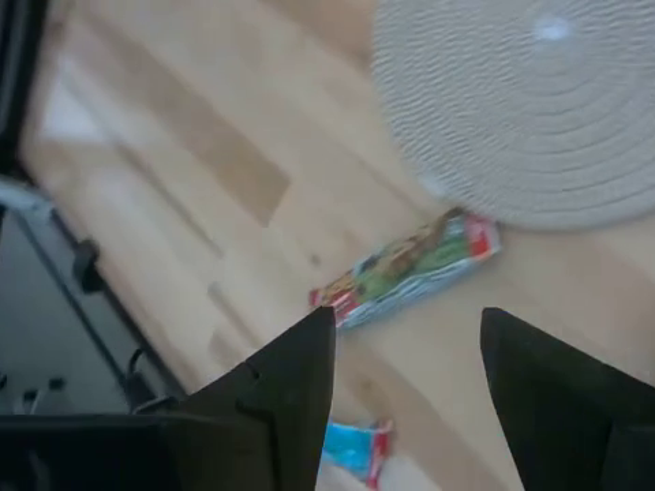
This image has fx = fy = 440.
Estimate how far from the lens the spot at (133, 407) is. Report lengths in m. 0.402 m from the camera.
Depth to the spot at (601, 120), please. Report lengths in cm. Roughly 19.5 cm from the viewpoint.
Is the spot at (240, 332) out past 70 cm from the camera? no
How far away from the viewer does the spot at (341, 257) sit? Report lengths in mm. 300 mm or so.
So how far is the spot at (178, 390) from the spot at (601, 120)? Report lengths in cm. It comes to 39.5 cm.
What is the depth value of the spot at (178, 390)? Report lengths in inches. Roughly 16.5 in from the viewpoint.
